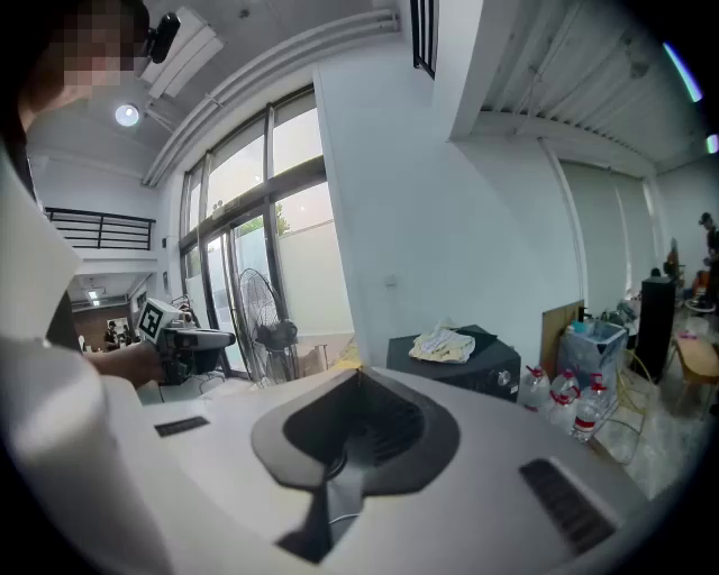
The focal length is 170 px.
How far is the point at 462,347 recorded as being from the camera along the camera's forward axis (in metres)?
0.733

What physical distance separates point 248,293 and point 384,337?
195.3 centimetres

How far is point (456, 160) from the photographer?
115.7cm

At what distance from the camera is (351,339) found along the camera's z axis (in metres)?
1.850

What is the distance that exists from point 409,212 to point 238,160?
3.006 metres

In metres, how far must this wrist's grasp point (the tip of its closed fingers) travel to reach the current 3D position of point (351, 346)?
1.809

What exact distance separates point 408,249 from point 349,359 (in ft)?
3.764

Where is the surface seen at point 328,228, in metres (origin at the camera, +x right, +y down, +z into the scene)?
(-0.336, -0.636, 1.829)

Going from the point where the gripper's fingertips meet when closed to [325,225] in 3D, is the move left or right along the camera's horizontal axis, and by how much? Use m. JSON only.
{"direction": "left", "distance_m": 0.370}

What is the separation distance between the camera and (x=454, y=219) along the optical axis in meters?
1.213

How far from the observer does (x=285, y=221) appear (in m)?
1.980

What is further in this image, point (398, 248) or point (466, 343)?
point (398, 248)

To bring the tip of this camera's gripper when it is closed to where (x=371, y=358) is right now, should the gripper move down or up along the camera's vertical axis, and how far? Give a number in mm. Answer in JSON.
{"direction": "down", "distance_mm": 605}

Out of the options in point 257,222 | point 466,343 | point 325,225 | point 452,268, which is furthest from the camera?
point 257,222

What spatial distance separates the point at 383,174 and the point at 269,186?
1509 mm

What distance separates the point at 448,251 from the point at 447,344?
79.4 centimetres

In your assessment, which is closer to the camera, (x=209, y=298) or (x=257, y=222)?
(x=257, y=222)

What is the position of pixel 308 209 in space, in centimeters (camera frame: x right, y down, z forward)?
(-60.1, -90.9, 188.7)

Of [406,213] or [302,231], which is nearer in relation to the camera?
[406,213]

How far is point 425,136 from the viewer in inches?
47.11

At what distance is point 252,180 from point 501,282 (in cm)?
326.6

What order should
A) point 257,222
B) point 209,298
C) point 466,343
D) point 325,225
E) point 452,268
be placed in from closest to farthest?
point 466,343
point 452,268
point 325,225
point 257,222
point 209,298

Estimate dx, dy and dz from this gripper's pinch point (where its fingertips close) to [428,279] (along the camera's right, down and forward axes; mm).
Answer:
(566, -102, 1188)

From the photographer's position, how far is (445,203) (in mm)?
1220

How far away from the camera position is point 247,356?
217.0 cm

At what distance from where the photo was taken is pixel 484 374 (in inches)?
21.33

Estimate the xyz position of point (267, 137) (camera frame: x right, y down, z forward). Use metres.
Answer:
(-1.352, -2.208, 1.866)
